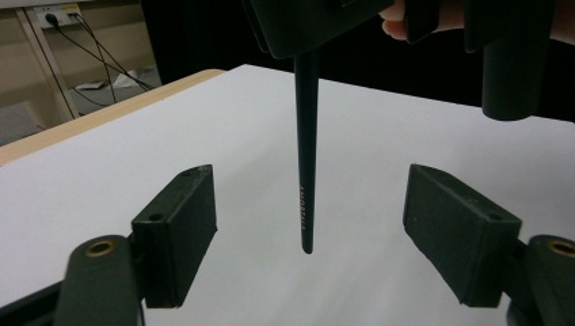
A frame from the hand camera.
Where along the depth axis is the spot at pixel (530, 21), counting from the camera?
0.136 metres

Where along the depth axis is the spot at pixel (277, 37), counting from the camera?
0.078 metres

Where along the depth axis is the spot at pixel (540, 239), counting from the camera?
0.065 metres

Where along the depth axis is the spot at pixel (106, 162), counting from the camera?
0.303 metres

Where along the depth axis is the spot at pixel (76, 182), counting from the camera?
0.275 metres

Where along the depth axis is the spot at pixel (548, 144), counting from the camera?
0.339 metres

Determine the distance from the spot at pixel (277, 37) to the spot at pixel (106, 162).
0.293 metres

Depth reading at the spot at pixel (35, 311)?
0.057 metres

